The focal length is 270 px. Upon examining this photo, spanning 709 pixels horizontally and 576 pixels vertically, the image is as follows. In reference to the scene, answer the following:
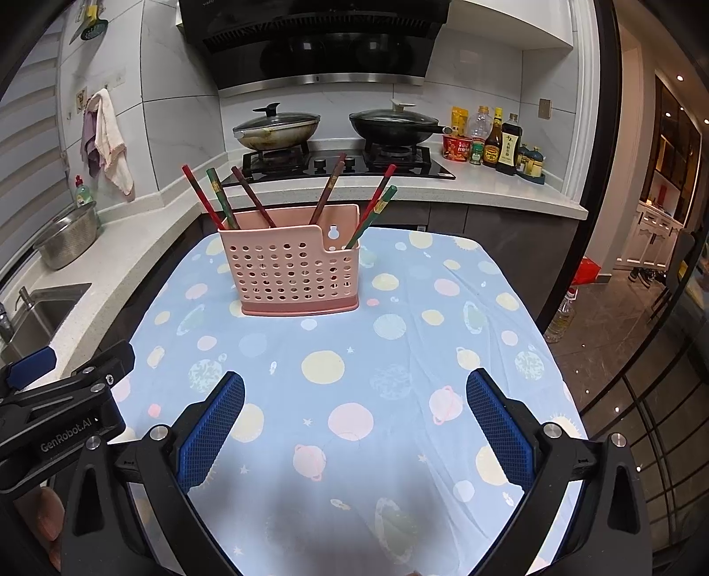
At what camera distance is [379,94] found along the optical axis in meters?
0.961

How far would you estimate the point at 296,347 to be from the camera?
35.9 centimetres

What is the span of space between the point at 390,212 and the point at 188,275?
1.788 feet

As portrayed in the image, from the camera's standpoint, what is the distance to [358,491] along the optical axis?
0.718ft

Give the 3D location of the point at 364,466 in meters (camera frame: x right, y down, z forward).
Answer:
(0.009, 0.170, 0.240)

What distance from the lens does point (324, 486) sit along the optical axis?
0.222 m

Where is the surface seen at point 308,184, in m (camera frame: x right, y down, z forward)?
(-0.132, -0.316, 0.710)

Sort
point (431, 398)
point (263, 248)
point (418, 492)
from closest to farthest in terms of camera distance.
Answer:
point (418, 492), point (431, 398), point (263, 248)

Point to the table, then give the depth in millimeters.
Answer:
[509, 317], 401 millimeters

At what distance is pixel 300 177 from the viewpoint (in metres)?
0.761

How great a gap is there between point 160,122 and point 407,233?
82.5 centimetres

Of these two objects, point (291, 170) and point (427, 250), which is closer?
point (427, 250)

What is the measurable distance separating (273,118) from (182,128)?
33.9 centimetres

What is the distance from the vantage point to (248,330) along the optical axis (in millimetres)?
378

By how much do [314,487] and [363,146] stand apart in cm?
124.3

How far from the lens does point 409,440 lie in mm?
261

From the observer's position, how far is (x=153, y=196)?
628mm

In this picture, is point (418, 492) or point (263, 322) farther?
point (263, 322)
